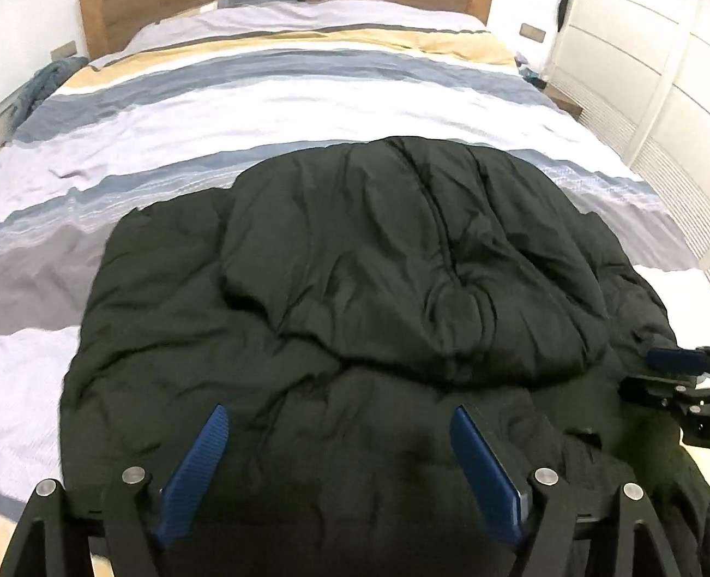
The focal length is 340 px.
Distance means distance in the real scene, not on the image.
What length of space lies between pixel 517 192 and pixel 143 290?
25.8 cm

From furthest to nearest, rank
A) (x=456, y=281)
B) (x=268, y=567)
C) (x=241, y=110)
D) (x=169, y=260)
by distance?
(x=241, y=110) > (x=169, y=260) > (x=456, y=281) > (x=268, y=567)

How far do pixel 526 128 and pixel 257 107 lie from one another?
19.66 inches

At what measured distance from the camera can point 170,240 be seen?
214 mm

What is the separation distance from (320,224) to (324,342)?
0.078m

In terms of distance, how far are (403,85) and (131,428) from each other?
707 mm

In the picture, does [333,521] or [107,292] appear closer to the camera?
[333,521]

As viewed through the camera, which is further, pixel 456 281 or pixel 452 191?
pixel 452 191

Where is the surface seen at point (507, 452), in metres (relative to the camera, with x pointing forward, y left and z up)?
(0.078, -0.042, -0.044)

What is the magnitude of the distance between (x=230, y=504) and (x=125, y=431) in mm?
63

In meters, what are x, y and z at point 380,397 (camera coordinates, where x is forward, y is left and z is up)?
(0.145, -0.012, -0.049)

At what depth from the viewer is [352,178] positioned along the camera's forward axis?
21.6 cm

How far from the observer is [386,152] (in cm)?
23.0

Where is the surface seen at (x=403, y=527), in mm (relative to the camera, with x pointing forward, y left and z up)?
(114, -21, -98)

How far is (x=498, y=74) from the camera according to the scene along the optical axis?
85.4cm

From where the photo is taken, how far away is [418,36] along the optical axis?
2.920 ft

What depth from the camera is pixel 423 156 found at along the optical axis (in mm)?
226

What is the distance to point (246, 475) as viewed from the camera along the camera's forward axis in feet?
0.415

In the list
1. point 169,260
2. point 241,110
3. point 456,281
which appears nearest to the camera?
point 456,281

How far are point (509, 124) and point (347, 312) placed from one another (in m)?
0.586

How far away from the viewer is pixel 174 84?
57.3 cm

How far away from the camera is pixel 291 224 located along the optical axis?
200 millimetres

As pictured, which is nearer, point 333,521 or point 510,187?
point 333,521
